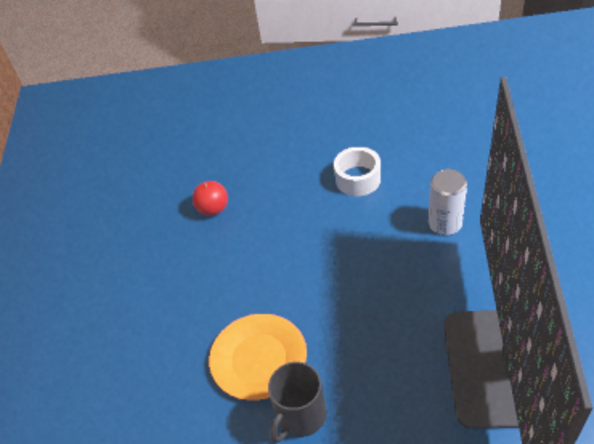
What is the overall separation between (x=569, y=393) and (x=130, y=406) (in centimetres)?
74.8

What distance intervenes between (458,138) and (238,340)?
663 mm

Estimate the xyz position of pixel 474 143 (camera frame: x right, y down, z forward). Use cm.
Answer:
(38.1, -16.8, 151.8)

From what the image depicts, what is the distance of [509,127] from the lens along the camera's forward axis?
99.1 centimetres

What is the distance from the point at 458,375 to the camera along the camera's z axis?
1.16m

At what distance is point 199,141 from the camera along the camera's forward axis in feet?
5.31

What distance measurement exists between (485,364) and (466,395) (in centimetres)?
6.7

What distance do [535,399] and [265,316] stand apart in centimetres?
52.2

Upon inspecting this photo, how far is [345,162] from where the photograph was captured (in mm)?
1492

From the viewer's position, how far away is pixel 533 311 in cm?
89.7

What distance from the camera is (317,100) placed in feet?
5.47

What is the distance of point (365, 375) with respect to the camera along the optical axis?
1188 millimetres

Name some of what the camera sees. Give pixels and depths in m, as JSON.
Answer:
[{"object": "can", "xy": [447, 201], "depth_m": 1.286}, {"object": "plate", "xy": [254, 353], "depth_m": 1.237}, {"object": "mug", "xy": [292, 393], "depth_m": 1.176}]

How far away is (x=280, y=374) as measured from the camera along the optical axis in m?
1.11

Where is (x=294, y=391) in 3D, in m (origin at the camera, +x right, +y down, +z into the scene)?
(-0.004, 0.288, 1.174)
